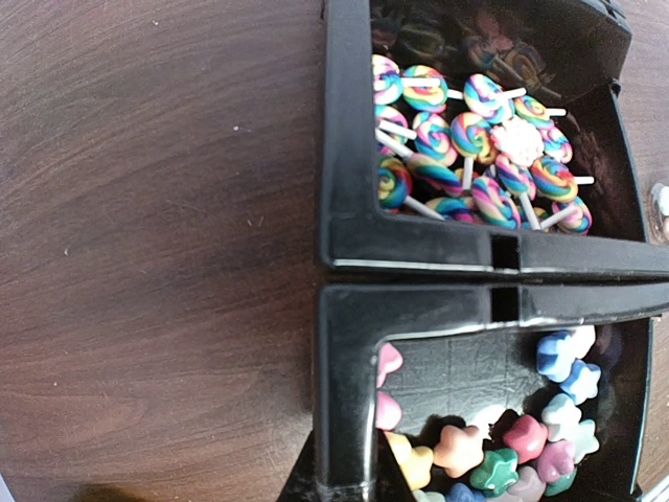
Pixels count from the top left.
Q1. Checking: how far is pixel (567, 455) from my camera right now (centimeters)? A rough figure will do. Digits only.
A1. 13

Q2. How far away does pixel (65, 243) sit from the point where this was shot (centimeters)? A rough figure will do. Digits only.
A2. 17

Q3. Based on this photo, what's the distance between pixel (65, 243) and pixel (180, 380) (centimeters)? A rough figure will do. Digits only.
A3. 11

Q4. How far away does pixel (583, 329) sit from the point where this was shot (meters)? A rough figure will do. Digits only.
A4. 0.14

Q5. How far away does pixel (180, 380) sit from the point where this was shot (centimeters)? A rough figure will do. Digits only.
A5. 18

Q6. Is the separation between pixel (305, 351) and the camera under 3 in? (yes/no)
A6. no

